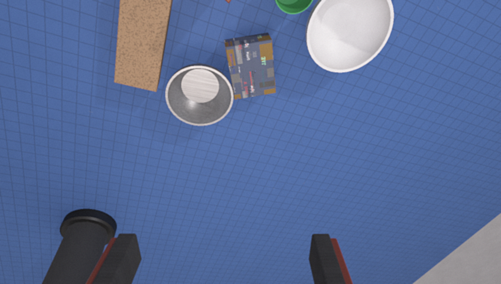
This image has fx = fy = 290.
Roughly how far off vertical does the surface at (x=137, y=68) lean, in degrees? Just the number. 90
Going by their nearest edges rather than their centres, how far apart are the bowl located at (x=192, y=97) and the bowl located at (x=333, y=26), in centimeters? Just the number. 10.2
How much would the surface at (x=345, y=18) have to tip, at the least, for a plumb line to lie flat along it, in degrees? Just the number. 90
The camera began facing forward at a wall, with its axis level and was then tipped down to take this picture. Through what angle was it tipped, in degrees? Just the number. 52
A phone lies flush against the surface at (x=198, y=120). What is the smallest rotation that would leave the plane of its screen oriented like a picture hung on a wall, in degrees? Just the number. 11
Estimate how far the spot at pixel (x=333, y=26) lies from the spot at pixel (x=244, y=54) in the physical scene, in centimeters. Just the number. 12.0
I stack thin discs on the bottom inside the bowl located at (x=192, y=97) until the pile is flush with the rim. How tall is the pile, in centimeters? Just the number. 3.2
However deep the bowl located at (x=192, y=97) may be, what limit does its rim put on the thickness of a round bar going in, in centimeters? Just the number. 7.9
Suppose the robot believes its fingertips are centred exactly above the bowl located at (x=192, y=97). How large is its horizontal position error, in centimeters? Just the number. 6.4
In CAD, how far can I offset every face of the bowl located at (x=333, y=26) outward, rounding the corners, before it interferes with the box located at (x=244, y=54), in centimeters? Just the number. 3.9
